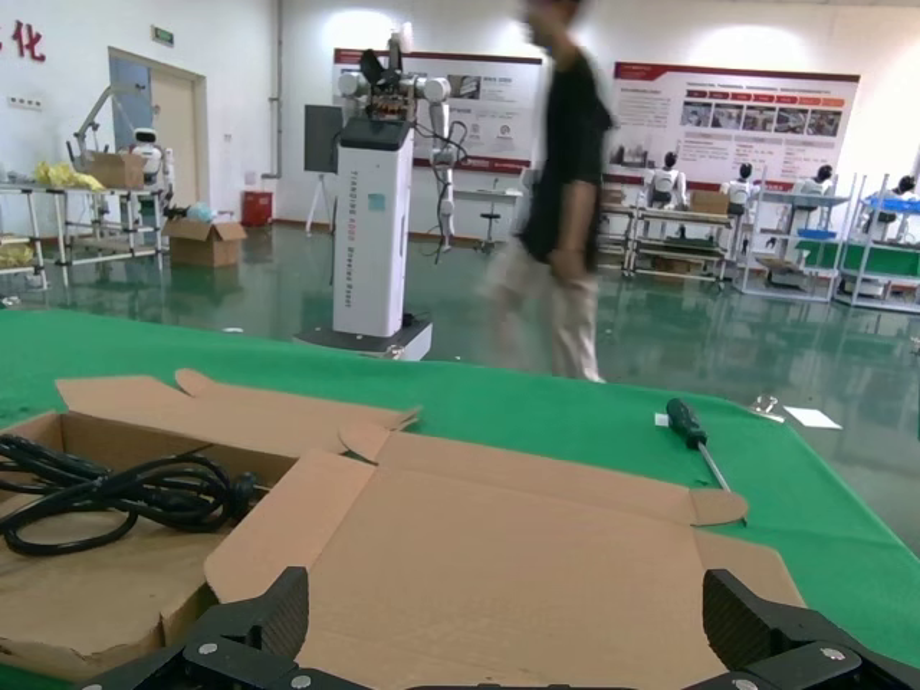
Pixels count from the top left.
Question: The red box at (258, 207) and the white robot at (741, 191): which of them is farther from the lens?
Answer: The red box.

